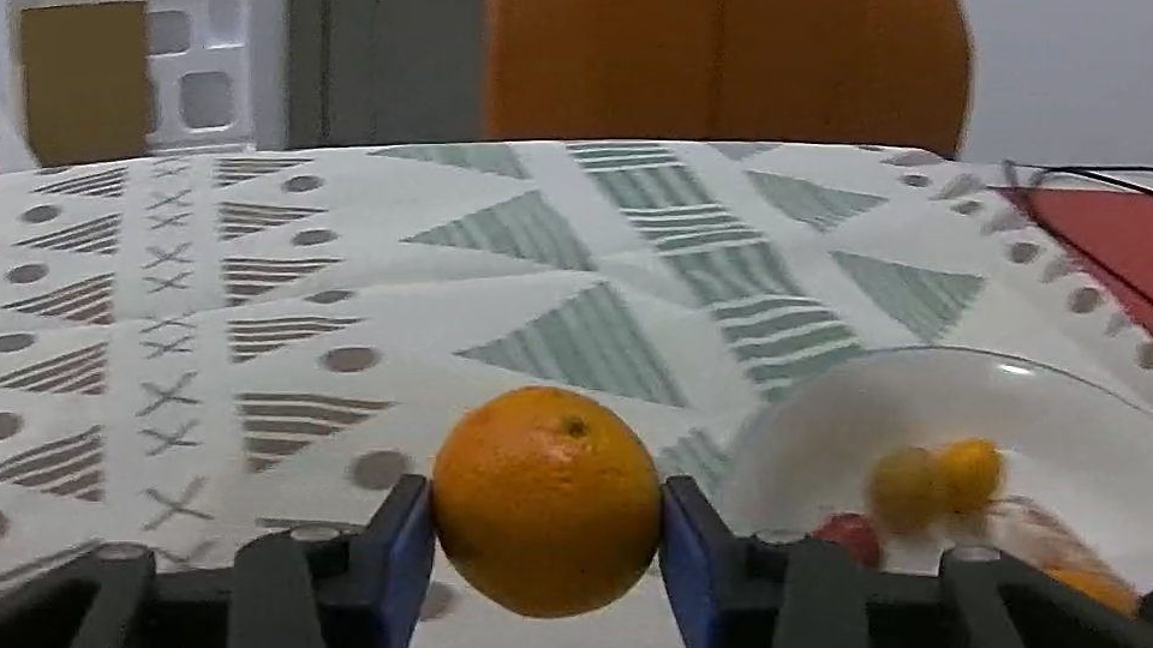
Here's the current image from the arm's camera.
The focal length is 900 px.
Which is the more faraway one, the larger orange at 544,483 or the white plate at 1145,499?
I think the white plate.
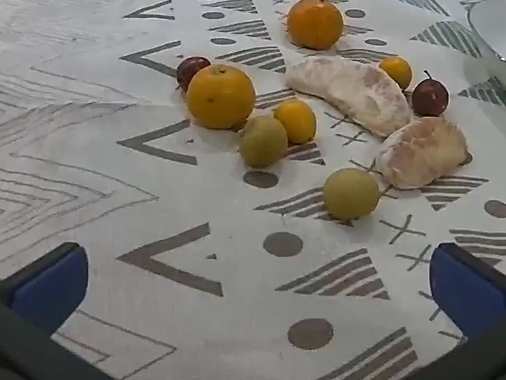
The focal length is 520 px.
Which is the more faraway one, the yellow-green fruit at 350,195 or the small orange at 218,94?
I think the small orange.
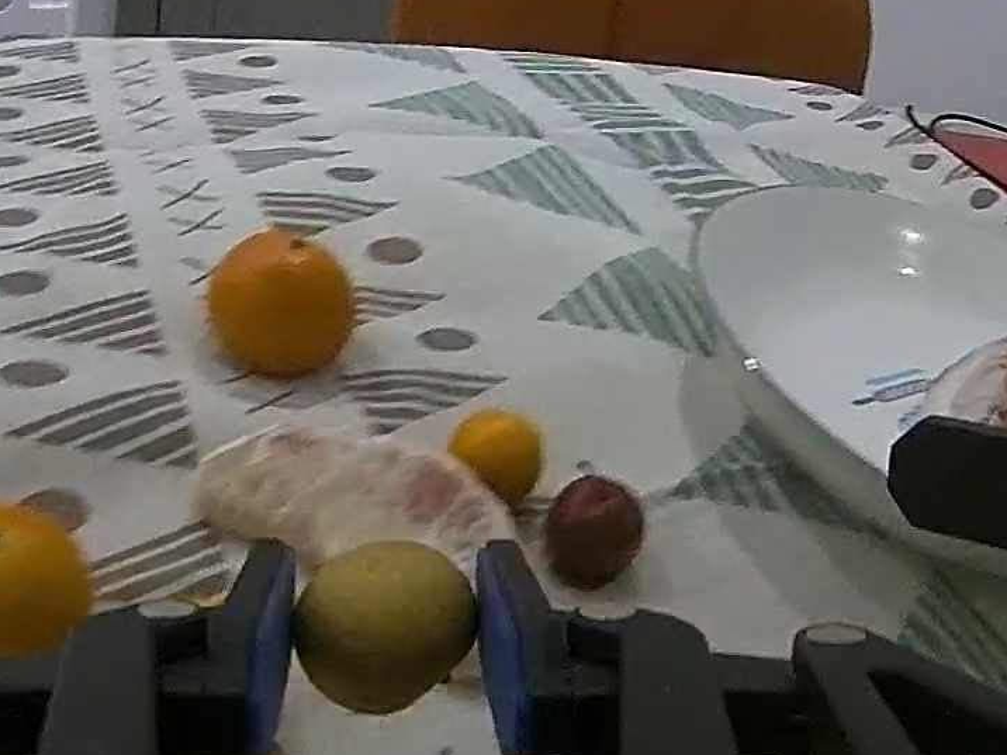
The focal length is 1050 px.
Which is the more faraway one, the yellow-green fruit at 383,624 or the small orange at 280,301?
I think the small orange.
